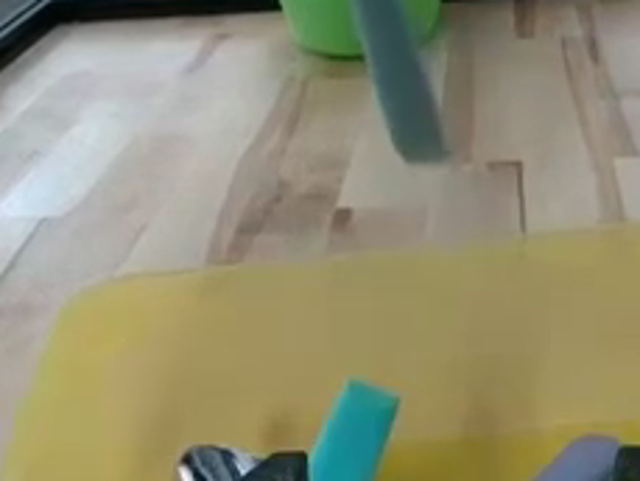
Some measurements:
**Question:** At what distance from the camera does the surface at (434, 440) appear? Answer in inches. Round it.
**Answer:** 11 in

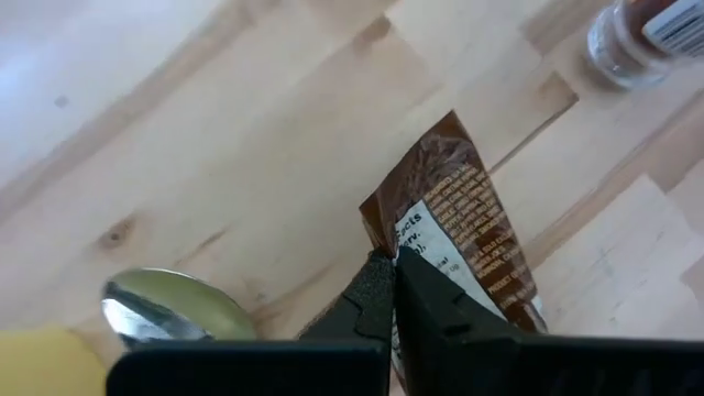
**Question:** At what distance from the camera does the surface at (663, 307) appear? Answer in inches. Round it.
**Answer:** 6 in

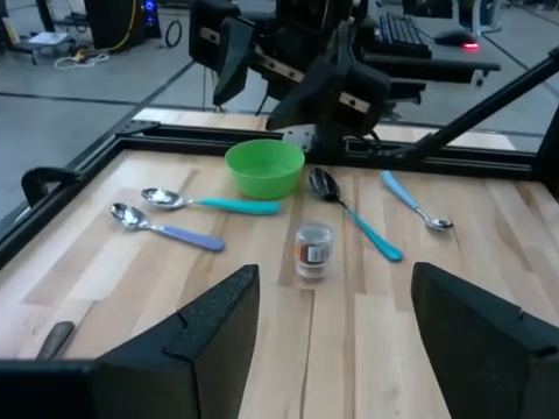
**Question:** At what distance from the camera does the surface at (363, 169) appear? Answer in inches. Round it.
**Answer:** 25 in

